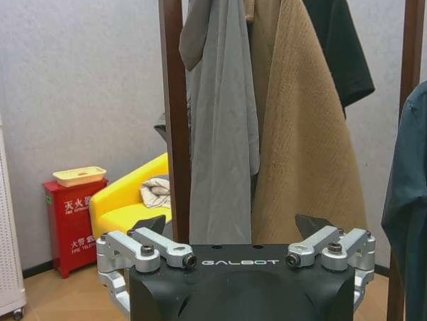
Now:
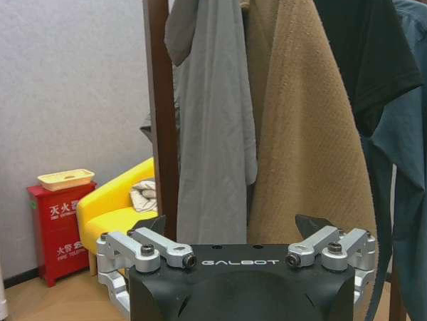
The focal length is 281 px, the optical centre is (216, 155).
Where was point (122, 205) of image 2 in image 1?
[132, 201]
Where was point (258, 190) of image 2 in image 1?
[261, 180]
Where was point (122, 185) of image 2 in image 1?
[133, 181]
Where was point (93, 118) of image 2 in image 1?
[105, 117]
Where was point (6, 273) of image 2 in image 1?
[25, 264]
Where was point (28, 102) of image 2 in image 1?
[44, 102]
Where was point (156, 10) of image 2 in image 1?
[171, 21]
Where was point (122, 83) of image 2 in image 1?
[132, 83]
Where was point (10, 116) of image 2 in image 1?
[27, 115]
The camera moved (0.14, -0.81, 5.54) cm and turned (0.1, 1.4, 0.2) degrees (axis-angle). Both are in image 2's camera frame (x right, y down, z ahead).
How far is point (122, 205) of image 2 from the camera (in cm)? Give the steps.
Match in image 1: (132, 201)
Lens distortion: small
With the camera's turn undone = (132, 201) rotated by (-0.1, -1.4, -0.2) degrees = (125, 202)
Disparity in x = 125 - 122 = 3 px, too small to triangulate
Estimated depth ≈ 182.9 cm
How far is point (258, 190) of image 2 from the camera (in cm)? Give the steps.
Match in image 1: (261, 180)
Lens distortion: small
With the camera's turn undone = (261, 180) rotated by (-0.1, -1.4, -0.2) degrees = (254, 180)
Disparity in y = 180 - 190 = -10 px
Pixels from centre = 180 - 155 = 25 px
Depth = (focal length · move down - pixels from centre · move ahead) / disparity = (281 · (-0.81) - 25 · 5.54) / (-10) = (-227.61 - 138.5) / (-10) = -366.11 / (-10) = 36.6 cm
